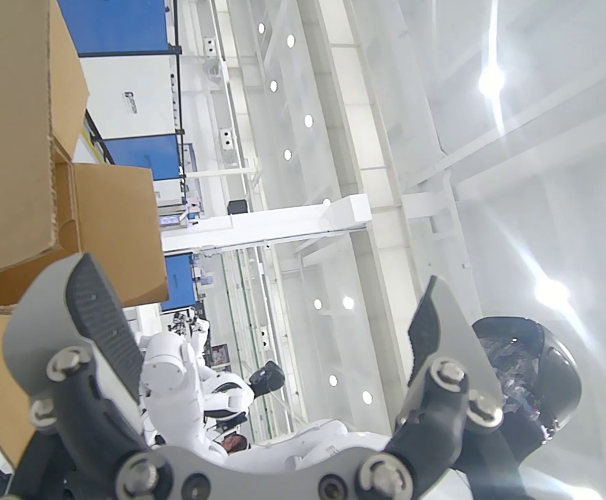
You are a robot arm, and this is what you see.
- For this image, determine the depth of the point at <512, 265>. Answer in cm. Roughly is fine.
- 418cm
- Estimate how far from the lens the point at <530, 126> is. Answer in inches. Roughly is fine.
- 150in
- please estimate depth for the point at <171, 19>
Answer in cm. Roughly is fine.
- 244cm
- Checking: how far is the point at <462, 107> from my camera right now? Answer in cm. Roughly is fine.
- 429cm
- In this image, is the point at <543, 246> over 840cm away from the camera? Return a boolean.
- false
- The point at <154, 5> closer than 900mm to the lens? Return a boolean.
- false
